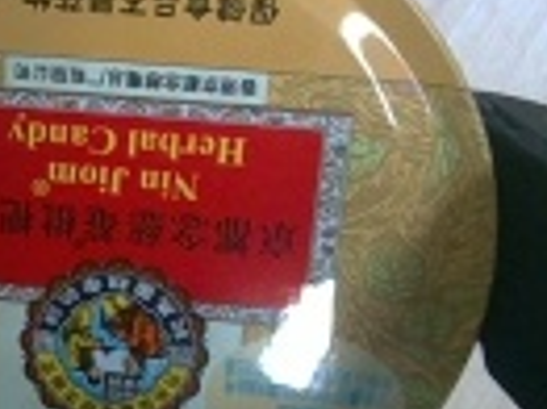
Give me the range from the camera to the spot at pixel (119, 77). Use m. Somewhere near 0.08 metres.
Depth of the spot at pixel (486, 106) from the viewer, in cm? About 10 centimetres.
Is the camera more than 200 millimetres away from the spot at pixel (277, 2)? no
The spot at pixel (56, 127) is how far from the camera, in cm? The spot at pixel (56, 127) sits about 8 centimetres away.
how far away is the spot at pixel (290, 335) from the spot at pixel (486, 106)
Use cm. I'd say 3 centimetres.
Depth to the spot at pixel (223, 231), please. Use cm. Roughly 9 centimetres from the viewpoint.
